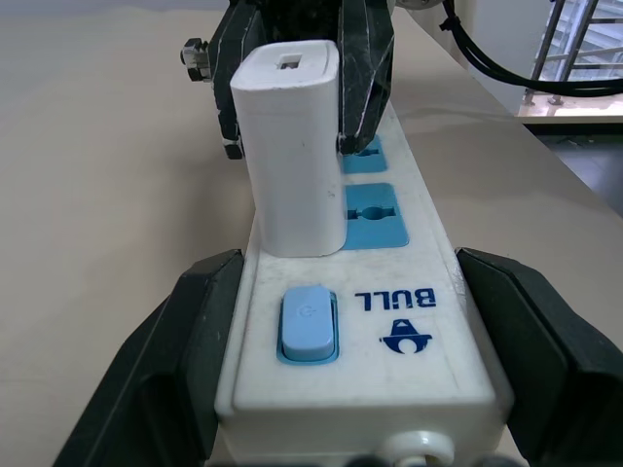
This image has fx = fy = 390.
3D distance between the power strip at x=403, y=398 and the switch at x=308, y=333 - 0.8 in
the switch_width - 0.4 in
